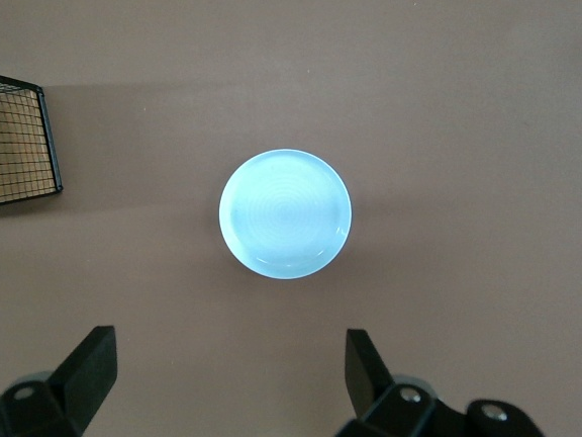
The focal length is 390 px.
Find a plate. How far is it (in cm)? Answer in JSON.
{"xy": [284, 213], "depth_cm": 56.6}
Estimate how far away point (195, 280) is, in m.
0.589
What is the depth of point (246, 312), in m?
0.591
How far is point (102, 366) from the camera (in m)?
0.136
